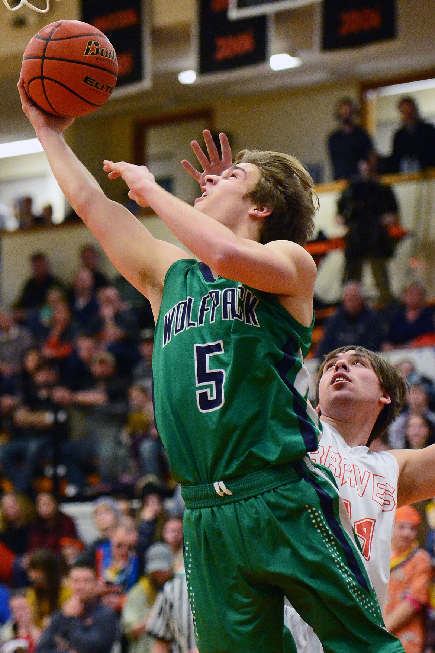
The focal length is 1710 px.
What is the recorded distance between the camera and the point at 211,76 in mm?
18774

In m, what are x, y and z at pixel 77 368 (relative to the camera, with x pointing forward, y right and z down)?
(20.29, -1.66, 0.50)

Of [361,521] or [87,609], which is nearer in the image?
[361,521]

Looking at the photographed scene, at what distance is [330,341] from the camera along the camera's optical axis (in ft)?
56.2

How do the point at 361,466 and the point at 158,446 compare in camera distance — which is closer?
the point at 361,466

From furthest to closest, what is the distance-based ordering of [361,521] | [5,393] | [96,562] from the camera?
[5,393], [96,562], [361,521]

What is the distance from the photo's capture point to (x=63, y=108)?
529cm

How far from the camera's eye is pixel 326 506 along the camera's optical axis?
4413 mm

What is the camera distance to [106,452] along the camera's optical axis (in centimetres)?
1767

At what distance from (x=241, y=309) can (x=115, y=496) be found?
1245 centimetres

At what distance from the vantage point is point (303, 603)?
4303mm

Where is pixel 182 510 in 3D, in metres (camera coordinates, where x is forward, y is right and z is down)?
(14.75, -0.30, 1.59)

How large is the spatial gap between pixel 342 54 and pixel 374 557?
1843cm

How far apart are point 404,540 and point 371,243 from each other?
808 cm

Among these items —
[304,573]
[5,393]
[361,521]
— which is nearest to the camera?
[304,573]

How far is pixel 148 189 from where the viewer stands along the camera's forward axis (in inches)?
178

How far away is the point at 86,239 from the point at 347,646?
2124cm

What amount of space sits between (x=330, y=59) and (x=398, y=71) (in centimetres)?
145

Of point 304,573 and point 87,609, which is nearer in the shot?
point 304,573

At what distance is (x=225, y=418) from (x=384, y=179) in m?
17.0

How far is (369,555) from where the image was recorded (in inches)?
205

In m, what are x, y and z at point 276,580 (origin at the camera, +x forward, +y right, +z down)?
(4.25, 0.15, 0.63)

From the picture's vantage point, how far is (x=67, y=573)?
14.8m
